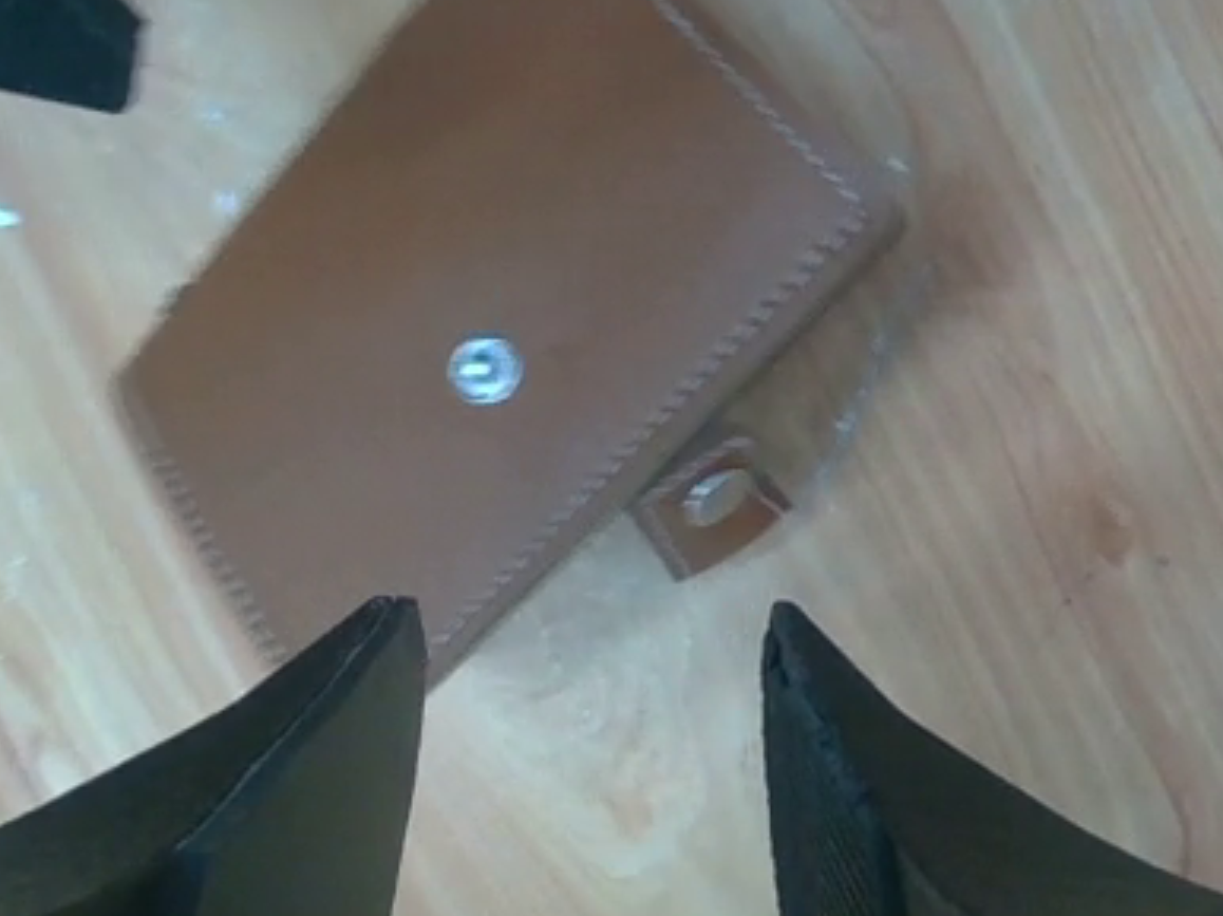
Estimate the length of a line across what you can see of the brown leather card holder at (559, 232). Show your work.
Physical span ≈ 10.2 cm
Edge pixels: (243, 613), (765, 85)
Span in pixels = √((765 − 243)² + (613 − 85)²) = 742 px
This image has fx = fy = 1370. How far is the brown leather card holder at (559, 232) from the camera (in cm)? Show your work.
Depth = focal length × physical span ÷ span in pixels = 1370 × 10.2 ÷ 742 = 18.8 cm
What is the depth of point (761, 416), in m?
0.211
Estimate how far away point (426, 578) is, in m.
0.180
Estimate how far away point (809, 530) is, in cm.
21.2
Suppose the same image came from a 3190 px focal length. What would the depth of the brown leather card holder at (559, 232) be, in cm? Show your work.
Depth = focal length × physical span ÷ span in pixels = 3190 × 10.2 ÷ 742 = 43.9 cm
